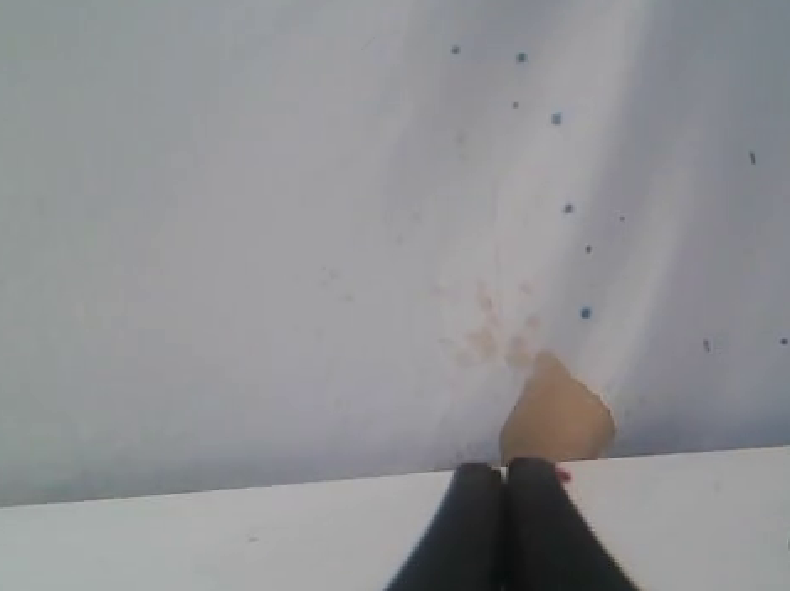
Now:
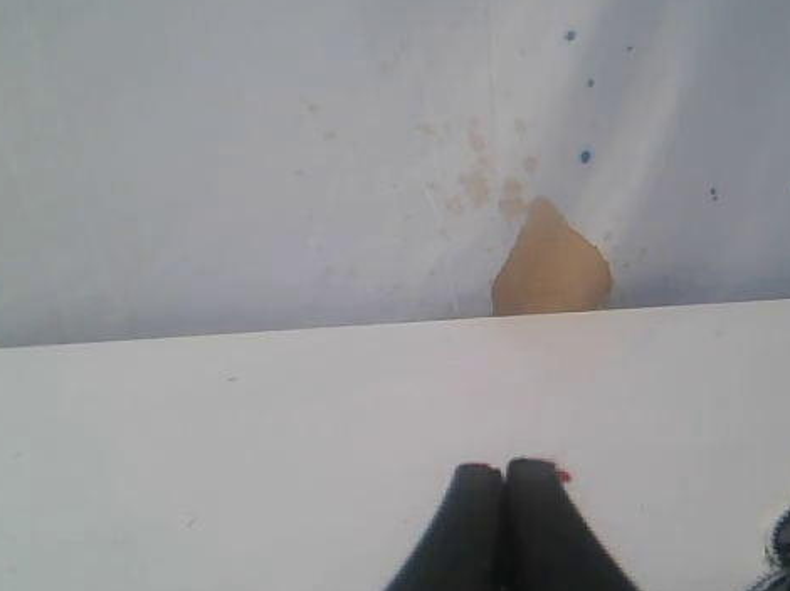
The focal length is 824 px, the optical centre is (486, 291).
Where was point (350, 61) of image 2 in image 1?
[367, 233]
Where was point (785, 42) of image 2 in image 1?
[766, 213]
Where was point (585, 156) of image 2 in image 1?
[586, 314]
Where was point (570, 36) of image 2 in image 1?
[568, 208]
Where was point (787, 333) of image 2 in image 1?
[783, 485]
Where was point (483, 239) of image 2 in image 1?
[491, 389]
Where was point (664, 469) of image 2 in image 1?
out of view
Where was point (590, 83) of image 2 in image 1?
[588, 249]
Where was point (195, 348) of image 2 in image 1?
[217, 501]
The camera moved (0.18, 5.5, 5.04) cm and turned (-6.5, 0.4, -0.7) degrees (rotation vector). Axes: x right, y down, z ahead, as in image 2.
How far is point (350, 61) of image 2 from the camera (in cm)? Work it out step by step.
Same point in image 1: (367, 233)
Lens distortion: small
With the camera's turn undone = (367, 233) rotated by (6.5, -0.4, 0.7) degrees = (361, 136)
Parallax in y = 136 - 61 = 75 px
Pixels from centre = 136 - 291 = -155 px
Depth = (focal length × move down - pixels from centre × move ahead) / parallax = (824 × 5.5 - (-155) × 5.04) / 75 = (4532 - (-781.2)) / 75 = 5313.2 / 75 = 70.8 cm
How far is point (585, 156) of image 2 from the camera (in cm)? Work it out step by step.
Same point in image 1: (586, 314)
Lens distortion: small
With the camera's turn undone = (586, 314) rotated by (6.5, -0.4, 0.7) degrees = (581, 222)
Parallax in y = 222 - 156 = 66 px
Pixels from centre = 222 - 291 = -69 px
Depth = (focal length × move down - pixels from centre × move ahead) / parallax = (824 × 5.5 - (-69) × 5.04) / 66 = (4532 - (-347.76)) / 66 = 4879.76 / 66 = 73.9 cm
